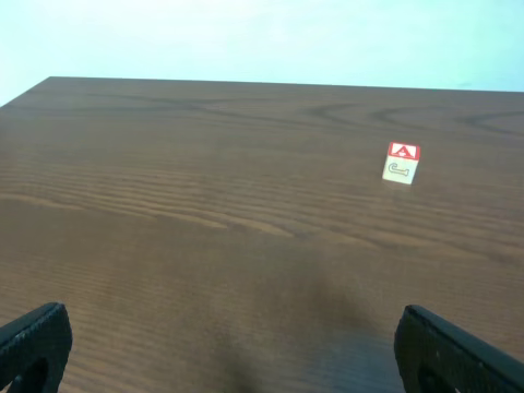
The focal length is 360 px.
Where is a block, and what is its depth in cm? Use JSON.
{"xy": [403, 153], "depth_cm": 36.2}
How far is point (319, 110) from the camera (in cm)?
50.8
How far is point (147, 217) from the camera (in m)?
0.357
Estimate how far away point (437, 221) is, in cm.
32.7
